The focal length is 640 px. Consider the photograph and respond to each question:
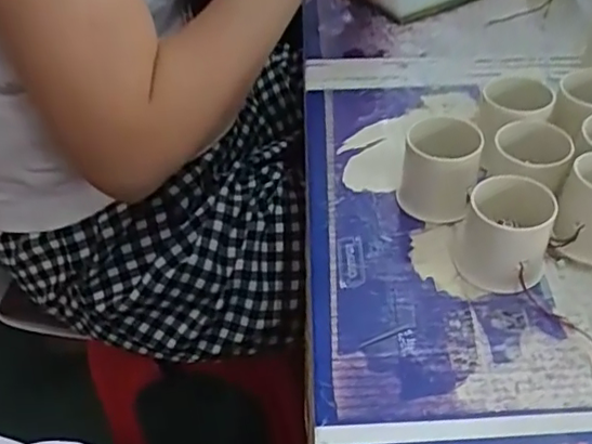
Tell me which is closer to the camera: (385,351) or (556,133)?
(385,351)

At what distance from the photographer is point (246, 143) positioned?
687 mm

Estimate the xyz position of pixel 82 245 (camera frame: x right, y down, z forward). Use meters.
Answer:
(-0.189, 0.025, 0.599)

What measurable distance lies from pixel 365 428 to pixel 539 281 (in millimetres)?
152

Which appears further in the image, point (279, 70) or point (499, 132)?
point (279, 70)

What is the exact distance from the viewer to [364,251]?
1.382 feet

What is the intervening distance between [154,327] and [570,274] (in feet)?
1.264

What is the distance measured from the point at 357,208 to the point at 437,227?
0.060m

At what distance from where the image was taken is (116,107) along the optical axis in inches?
23.04

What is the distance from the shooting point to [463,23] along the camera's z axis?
649 millimetres

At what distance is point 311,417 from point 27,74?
40.2 cm

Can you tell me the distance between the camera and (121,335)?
24.27 inches

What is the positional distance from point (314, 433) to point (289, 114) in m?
0.471

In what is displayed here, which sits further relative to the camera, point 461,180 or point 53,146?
point 53,146

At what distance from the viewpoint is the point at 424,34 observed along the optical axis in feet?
2.060

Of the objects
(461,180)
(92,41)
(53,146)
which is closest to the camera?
(461,180)

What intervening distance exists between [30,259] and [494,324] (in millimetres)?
440

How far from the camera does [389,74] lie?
58.7 cm

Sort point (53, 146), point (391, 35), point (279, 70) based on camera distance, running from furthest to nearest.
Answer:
point (279, 70) → point (391, 35) → point (53, 146)

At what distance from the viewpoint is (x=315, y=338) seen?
1.212ft

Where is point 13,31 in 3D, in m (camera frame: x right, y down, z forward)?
(-0.203, -0.133, 0.519)

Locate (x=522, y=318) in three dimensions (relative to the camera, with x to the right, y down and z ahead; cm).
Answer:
(13.7, 5.8, 37.0)

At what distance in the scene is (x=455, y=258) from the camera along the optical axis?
1.330 feet
